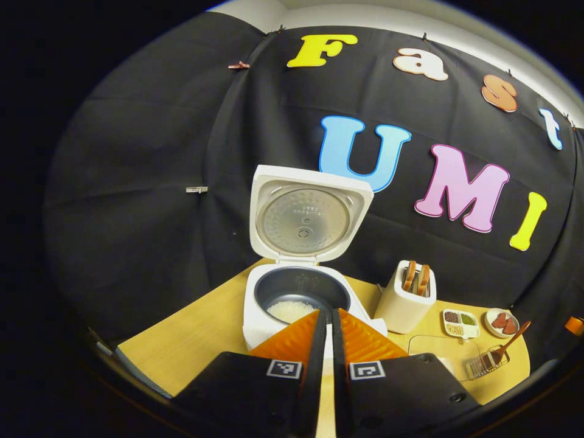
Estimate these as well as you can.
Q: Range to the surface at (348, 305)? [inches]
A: 13 inches
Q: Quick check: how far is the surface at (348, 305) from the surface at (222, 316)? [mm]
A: 314 millimetres
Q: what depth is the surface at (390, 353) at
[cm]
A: 7 centimetres
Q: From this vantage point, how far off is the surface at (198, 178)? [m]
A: 0.77 metres
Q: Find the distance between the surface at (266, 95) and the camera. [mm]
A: 645 millimetres
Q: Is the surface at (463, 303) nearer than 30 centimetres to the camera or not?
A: nope
